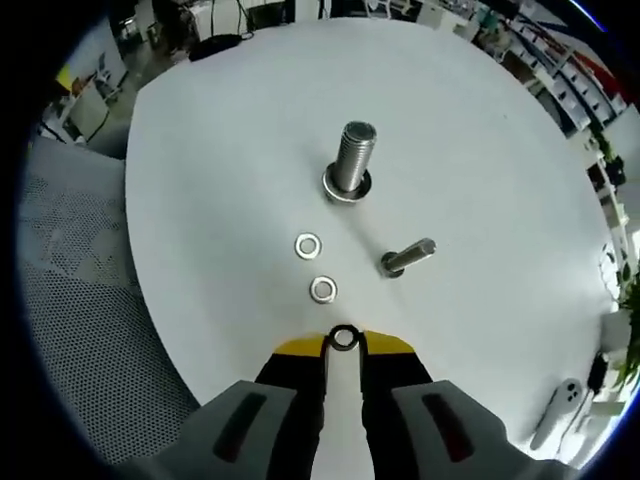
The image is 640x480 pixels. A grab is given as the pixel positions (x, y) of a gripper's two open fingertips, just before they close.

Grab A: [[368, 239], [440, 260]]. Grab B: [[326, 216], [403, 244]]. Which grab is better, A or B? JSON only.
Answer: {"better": "A", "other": "finger_hits_object"}

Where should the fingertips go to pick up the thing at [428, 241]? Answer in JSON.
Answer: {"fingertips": [[367, 271], [437, 246]]}

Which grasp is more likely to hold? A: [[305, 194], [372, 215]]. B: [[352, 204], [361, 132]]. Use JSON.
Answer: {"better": "B", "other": "misses"}

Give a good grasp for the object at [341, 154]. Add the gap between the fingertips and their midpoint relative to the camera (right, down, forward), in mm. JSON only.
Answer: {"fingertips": [[309, 154], [391, 173]], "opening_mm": 56, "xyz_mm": [10, -51, 132]}

